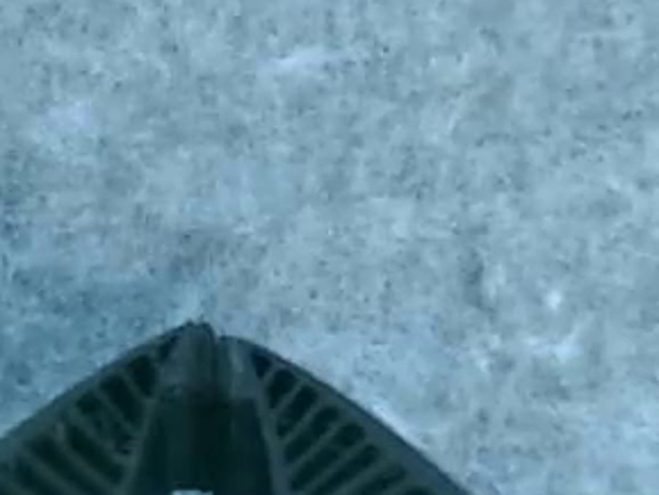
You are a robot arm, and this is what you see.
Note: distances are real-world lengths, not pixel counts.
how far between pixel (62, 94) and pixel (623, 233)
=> 3 inches
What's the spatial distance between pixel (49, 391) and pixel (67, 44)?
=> 2 inches
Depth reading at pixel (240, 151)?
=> 6 inches
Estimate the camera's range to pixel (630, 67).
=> 6 inches
